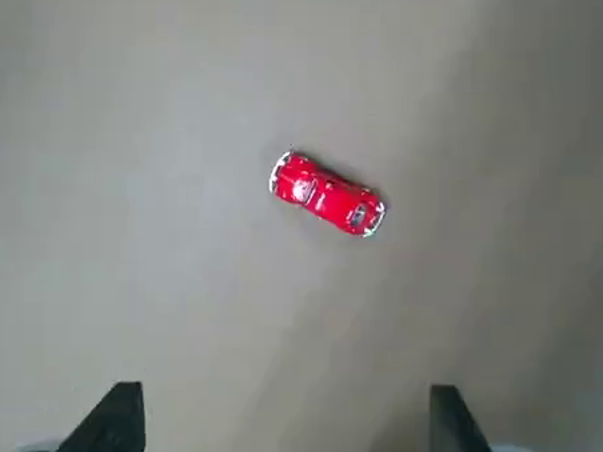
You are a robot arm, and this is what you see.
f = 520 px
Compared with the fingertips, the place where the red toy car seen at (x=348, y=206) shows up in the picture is higher.
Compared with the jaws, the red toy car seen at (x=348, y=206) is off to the right.
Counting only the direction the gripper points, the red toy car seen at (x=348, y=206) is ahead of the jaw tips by 35 centimeters.
